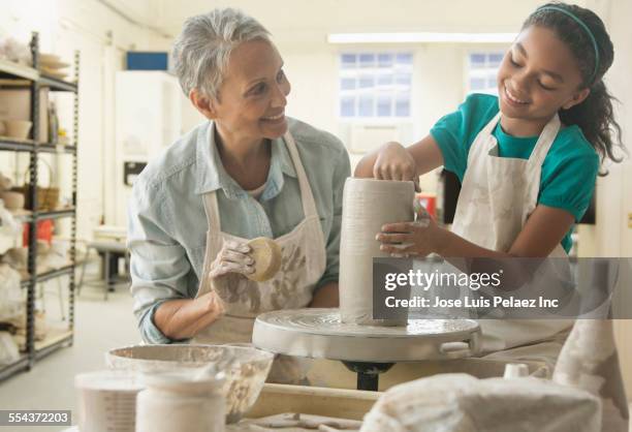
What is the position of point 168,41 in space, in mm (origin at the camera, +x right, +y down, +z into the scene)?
(-2045, -2419, 10266)

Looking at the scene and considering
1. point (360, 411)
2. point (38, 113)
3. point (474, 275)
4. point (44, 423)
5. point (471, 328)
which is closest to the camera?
point (360, 411)

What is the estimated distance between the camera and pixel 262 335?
4.57ft

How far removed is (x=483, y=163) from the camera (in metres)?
1.79

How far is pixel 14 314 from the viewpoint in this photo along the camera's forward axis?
434cm

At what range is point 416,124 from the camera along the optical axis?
9.57 m

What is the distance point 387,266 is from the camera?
1.39m

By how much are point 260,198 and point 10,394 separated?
262 cm

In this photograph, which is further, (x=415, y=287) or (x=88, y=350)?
(x=88, y=350)

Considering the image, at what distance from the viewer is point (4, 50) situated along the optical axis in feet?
13.9

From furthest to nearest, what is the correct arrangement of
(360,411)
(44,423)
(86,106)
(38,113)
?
1. (86,106)
2. (38,113)
3. (44,423)
4. (360,411)

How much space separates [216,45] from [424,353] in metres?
0.95

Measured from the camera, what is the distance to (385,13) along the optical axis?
945cm

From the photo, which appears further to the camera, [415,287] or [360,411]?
[415,287]

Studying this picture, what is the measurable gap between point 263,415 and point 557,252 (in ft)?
2.89

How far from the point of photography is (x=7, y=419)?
10.9ft

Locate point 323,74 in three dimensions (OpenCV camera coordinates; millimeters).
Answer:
(103, -1867, 9781)

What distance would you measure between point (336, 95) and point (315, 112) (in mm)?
349

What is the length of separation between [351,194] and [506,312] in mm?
609

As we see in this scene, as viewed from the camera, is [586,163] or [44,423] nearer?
[586,163]

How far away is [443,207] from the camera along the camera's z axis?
5.89m

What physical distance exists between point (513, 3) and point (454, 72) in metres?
1.10

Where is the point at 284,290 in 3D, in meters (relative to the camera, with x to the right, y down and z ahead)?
(-0.08, 0.19, 1.91)
